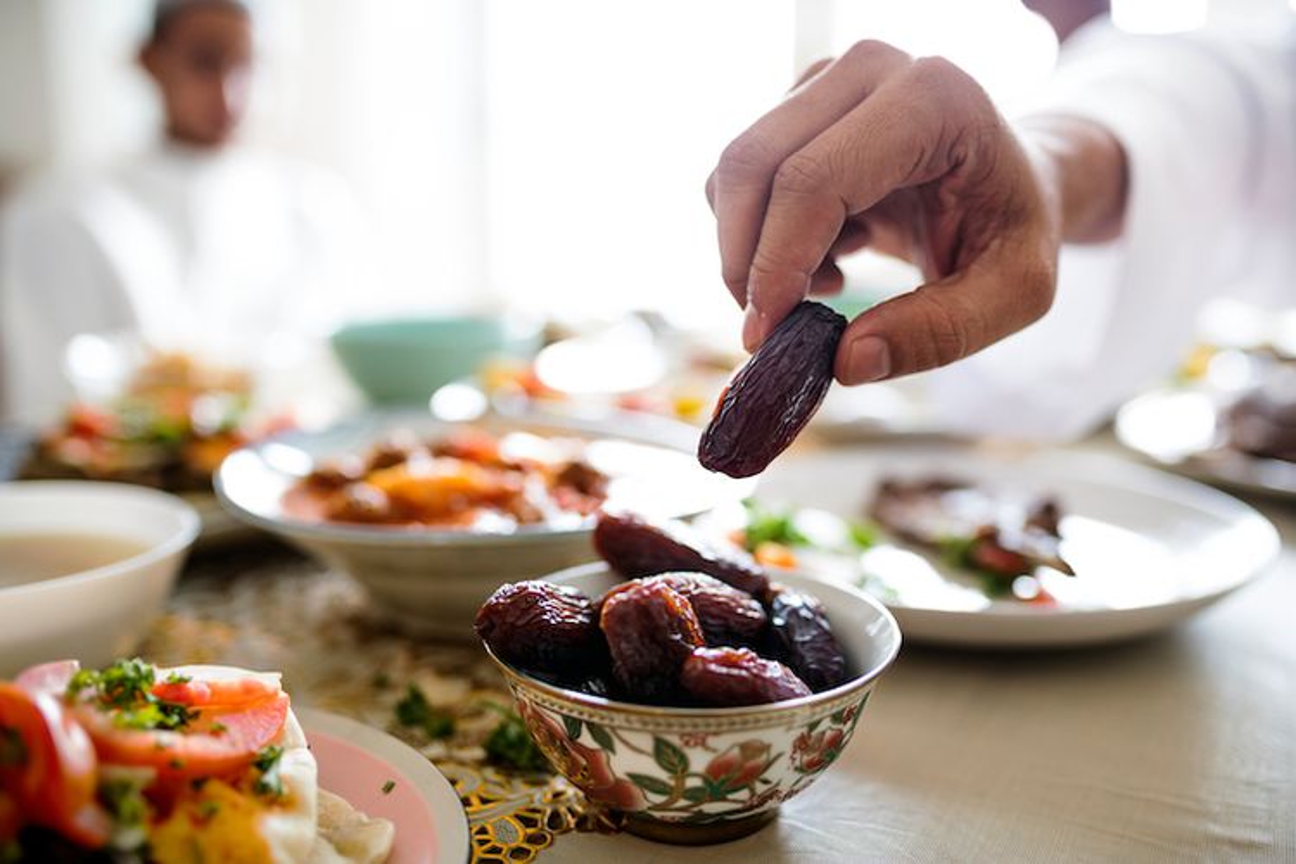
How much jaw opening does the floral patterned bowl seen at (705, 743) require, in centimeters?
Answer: Roughly 10.3 centimeters
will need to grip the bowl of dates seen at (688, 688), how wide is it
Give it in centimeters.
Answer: Roughly 10.6 centimeters
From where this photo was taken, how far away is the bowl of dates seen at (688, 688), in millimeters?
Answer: Roughly 437 millimeters
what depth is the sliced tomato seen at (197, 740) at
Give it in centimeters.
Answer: Roughly 41.0 centimeters
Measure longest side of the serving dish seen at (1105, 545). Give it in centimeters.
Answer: Roughly 25.9 centimeters
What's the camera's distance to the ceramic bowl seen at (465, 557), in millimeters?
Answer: Roughly 576 millimeters
